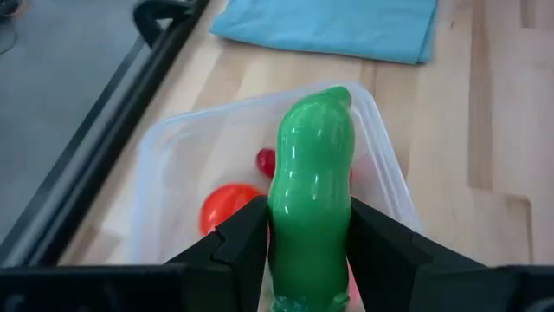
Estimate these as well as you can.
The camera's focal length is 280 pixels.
sensor-to-green oblong toy vegetable at (x=312, y=191) distance (cm): 8.7
nearer the camera, the tupperware at (x=181, y=156) or pixel (x=289, y=120): pixel (x=289, y=120)
closest to lens, pixel (x=402, y=265) or pixel (x=30, y=227): pixel (x=402, y=265)
nearer the camera, pixel (x=13, y=200) or pixel (x=202, y=105): pixel (x=202, y=105)
spatial distance the green oblong toy vegetable at (x=312, y=191) to pixel (x=289, y=120) (cm): 2.5
